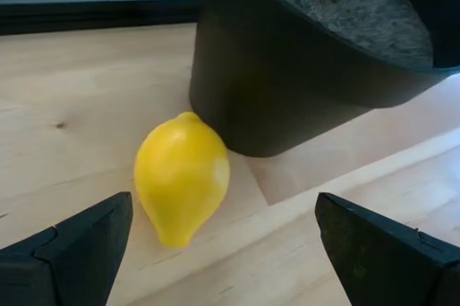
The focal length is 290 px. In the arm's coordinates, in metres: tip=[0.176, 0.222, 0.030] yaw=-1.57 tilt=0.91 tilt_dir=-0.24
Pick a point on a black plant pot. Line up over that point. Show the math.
Black plant pot: pixel (285, 80)
Spot straight below the gripper: (200, 229)
Error right in the picture ≈ 0.016 m
Error up in the picture ≈ 0.042 m
Picture right, in the arm's axes = (cos(yaw), sin(yaw)) = (cos(-1.57), sin(-1.57)) = (0.001, -1.000)
Picture up, in the arm's axes = (-sin(yaw), cos(yaw)) = (1.000, 0.001)
Move = error right × picture right + error up × picture up = 0.016 × (0.001, -1.000) + 0.042 × (1.000, 0.001) = (0.042, -0.016) m
New position = tip + move = (0.176, 0.222) + (0.042, -0.016) = (0.218, 0.206) m
Distance to move = √(0.042² + (-0.016)²) = 0.045 m
Already lined up (within 0.02 m)? 0.045 ≥ 0.02, so no
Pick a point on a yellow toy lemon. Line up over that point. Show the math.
Yellow toy lemon: pixel (182, 161)
Spot straight below the gripper: (200, 229)
Error right in the picture ≈ -0.014 m
Error up in the picture ≈ 0.024 m
Picture right, in the arm's axes = (cos(yaw), sin(yaw)) = (cos(-1.57), sin(-1.57)) = (0.001, -1.000)
Picture up, in the arm's axes = (-sin(yaw), cos(yaw)) = (1.000, 0.001)
Move = error right × picture right + error up × picture up = -0.014 × (0.001, -1.000) + 0.024 × (1.000, 0.001) = (0.024, 0.014) m
New position = tip + move = (0.176, 0.222) + (0.024, 0.014) = (0.200, 0.236) m
Distance to move = √(0.024² + 0.014²) = 0.028 m
Already lined up (within 0.02 m)? 0.028 ≥ 0.02, so no
